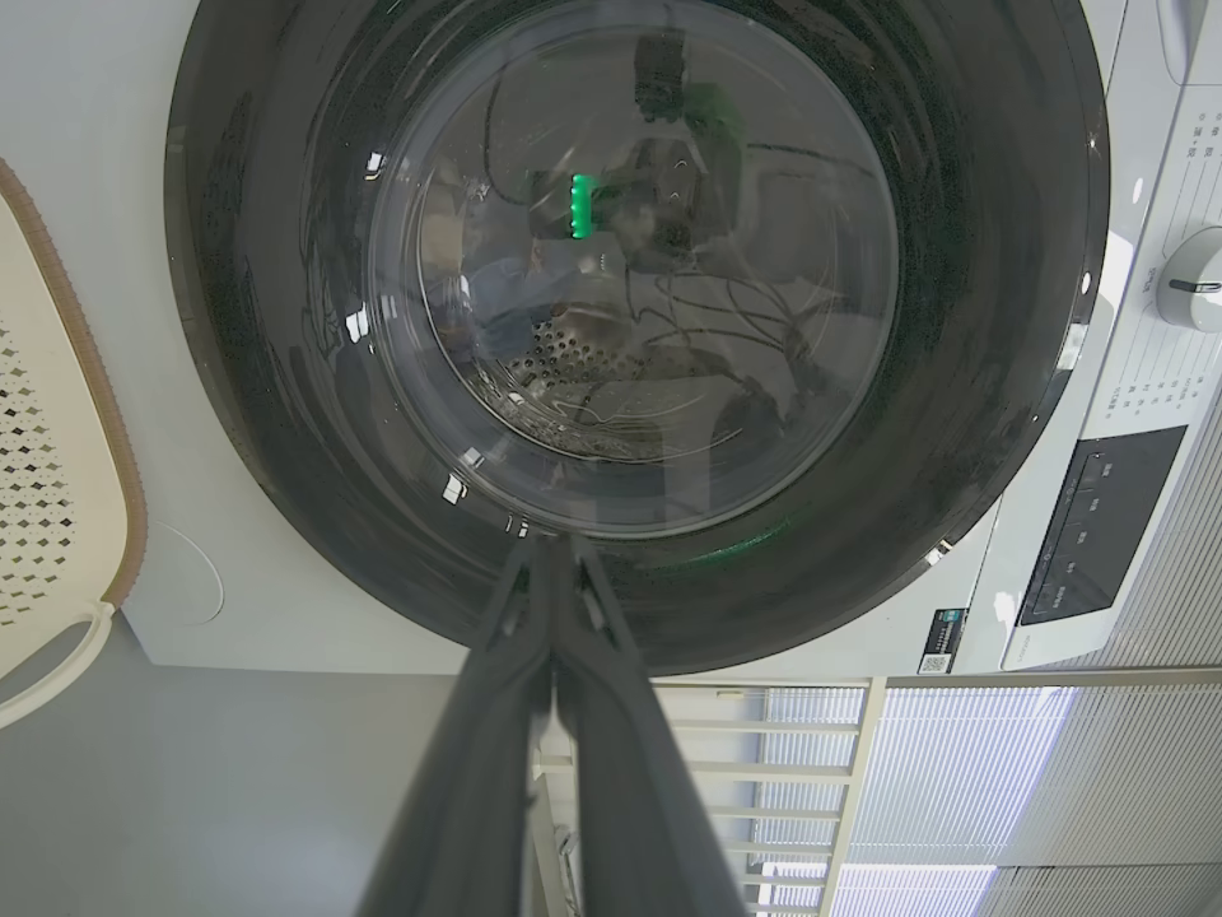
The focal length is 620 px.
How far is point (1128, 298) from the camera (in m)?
0.31
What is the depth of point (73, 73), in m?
0.31
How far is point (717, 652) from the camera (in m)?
0.39
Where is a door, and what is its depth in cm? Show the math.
Position in the image: (964, 381)
Opposite edges: (189, 337), (1063, 337)
Size in pixels = 1063 - 189 = 874 px
True size: about 44.5 cm
Distance from the camera = focal length * true size / size in pixels = 620 * 44.5 / 874 = 31.6 cm
